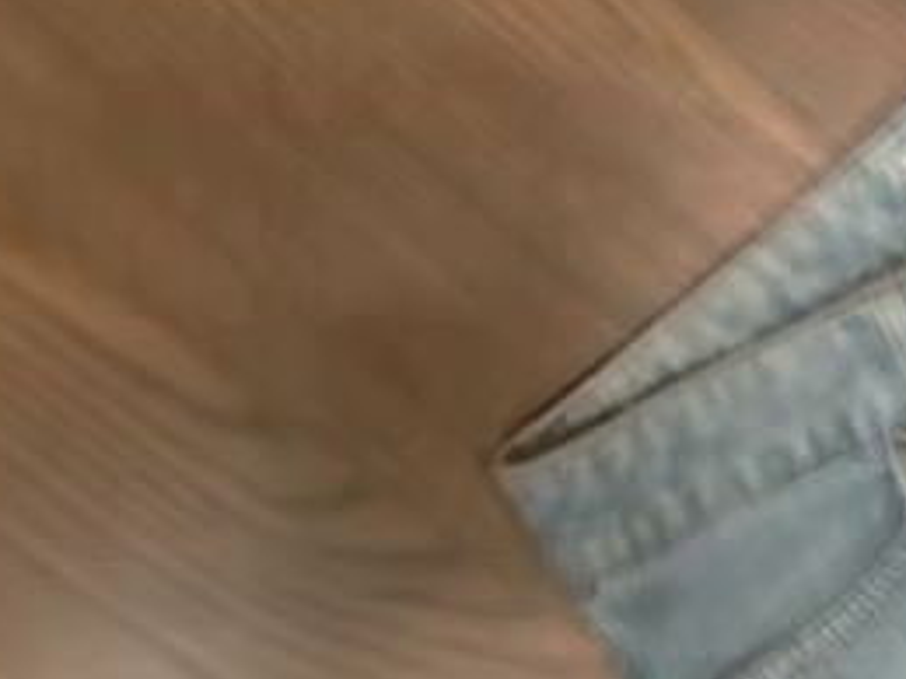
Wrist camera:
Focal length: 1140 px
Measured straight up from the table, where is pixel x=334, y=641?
0.0 centimetres
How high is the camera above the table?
33.3 centimetres
